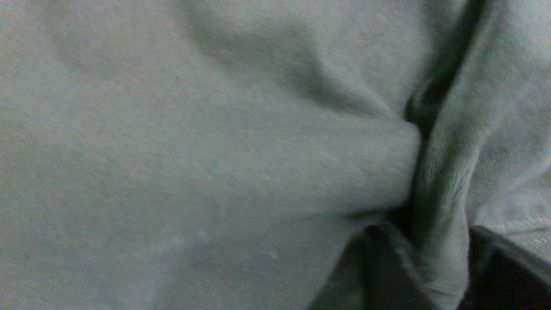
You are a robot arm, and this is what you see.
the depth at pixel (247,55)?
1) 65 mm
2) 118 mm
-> 2) 118 mm
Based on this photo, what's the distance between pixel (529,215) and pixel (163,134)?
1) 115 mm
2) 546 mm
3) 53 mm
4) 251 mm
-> 1) 115 mm
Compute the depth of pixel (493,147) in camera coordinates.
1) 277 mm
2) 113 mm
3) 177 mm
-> 2) 113 mm
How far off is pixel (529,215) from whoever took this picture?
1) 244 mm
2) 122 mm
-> 2) 122 mm
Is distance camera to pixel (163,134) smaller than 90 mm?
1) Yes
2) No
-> 2) No
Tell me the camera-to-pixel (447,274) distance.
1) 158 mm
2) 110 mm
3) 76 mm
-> 2) 110 mm
